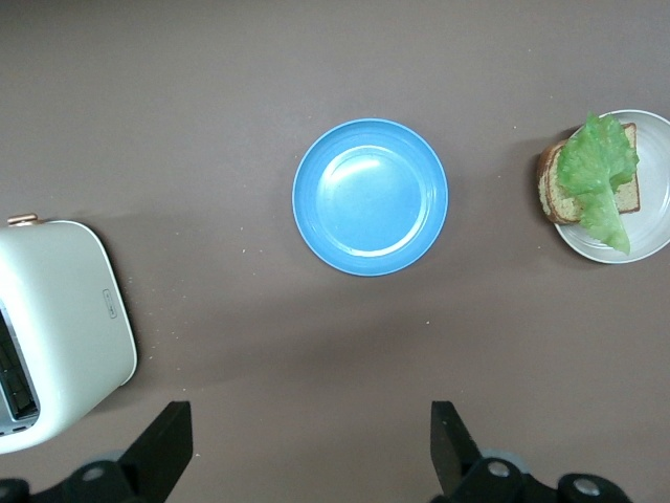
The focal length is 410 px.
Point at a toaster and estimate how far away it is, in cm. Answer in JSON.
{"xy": [68, 351], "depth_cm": 41.4}
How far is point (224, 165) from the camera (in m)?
0.53
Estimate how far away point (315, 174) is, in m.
0.52
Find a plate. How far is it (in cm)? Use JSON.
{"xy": [371, 191], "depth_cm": 52.8}
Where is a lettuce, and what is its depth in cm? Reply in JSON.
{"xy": [599, 159], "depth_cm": 47.5}
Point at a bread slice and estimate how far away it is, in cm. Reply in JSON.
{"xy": [561, 209], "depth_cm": 50.1}
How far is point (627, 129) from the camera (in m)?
0.51
